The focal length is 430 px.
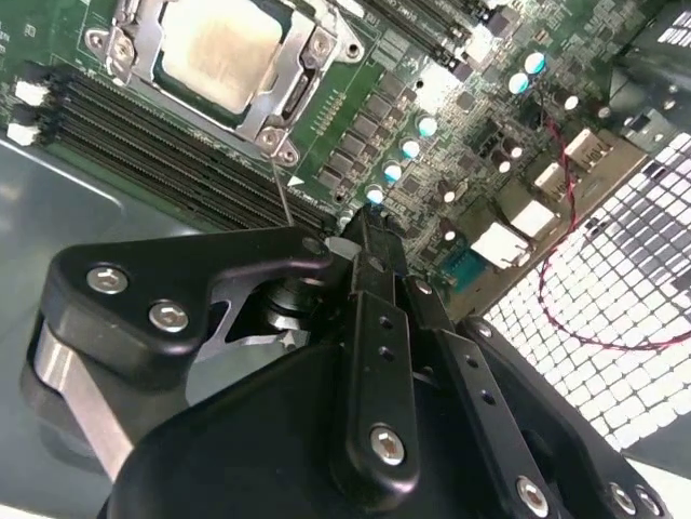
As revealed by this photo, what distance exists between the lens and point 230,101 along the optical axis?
185 millimetres

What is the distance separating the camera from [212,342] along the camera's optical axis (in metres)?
0.092

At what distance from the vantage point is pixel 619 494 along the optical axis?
7.7 cm

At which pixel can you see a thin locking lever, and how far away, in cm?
(282, 195), 21.4 cm

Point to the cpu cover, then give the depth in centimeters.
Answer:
[138,48], 17.5 centimeters

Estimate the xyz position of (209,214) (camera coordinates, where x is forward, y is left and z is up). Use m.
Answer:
(0.223, 0.069, 0.022)

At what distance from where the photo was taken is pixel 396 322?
9.4cm

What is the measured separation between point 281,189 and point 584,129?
0.457ft

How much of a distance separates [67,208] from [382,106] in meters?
0.149

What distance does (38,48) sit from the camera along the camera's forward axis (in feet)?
0.599

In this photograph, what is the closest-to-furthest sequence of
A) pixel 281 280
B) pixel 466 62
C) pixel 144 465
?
pixel 144 465, pixel 281 280, pixel 466 62

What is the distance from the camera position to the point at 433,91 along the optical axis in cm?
18.8

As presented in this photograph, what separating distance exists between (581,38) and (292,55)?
12.0cm

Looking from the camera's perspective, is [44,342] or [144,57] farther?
[144,57]

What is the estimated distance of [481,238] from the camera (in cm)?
19.6

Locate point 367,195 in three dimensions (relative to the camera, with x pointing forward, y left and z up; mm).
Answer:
(208, -12, 30)

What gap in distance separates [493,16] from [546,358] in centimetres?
13.0

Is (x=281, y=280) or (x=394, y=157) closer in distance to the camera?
(x=281, y=280)

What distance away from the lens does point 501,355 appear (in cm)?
10.7
